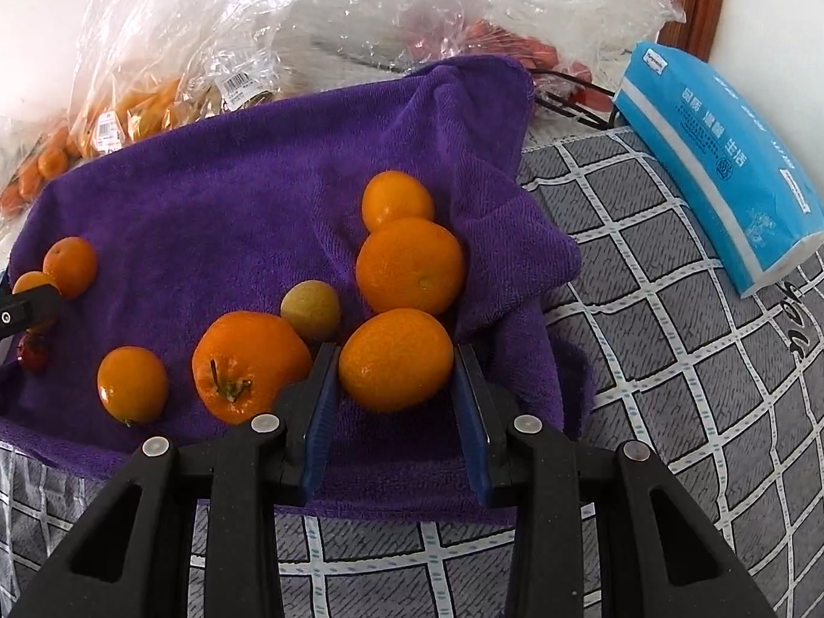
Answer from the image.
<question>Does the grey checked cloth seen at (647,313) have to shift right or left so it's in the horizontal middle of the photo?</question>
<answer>left</answer>
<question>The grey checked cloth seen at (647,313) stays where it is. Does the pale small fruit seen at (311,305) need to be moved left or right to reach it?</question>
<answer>right</answer>
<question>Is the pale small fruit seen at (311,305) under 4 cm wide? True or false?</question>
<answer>True</answer>
